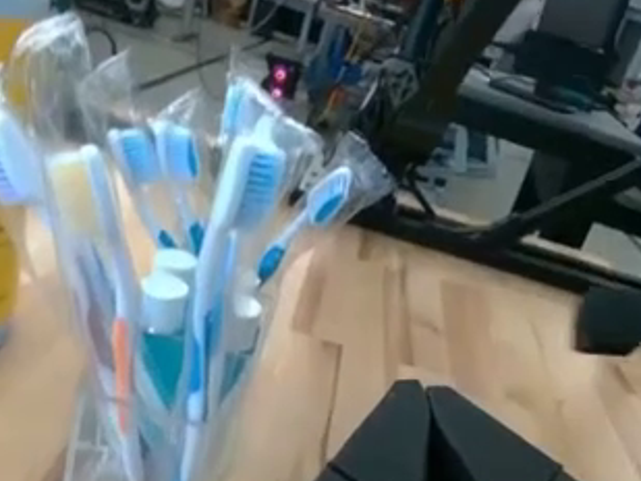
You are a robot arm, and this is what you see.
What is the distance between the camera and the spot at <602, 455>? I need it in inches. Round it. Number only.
15
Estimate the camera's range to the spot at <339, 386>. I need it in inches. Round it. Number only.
15
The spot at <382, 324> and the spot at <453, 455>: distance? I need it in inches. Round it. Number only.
15
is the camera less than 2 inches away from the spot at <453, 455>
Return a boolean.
False
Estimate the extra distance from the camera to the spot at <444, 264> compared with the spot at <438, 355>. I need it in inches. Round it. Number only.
5
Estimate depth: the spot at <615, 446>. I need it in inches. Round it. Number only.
15
